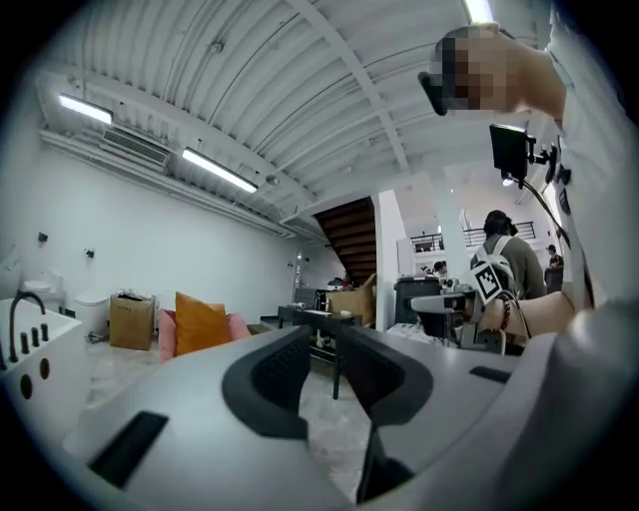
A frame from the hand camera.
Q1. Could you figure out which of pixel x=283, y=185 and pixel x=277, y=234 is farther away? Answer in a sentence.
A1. I'd go with pixel x=277, y=234.

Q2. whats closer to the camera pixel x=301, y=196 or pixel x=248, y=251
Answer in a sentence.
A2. Pixel x=301, y=196 is closest.

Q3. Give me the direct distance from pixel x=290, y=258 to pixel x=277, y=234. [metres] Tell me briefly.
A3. About 0.82 m apart.

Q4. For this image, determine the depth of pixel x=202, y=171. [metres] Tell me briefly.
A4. Around 2.10 m.

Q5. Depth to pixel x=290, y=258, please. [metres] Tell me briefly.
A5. Approximately 4.30 m.

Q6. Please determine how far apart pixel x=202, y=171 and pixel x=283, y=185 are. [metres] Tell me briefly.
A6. Estimated: 1.60 m.

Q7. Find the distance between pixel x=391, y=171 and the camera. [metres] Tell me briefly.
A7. Around 1.92 m.

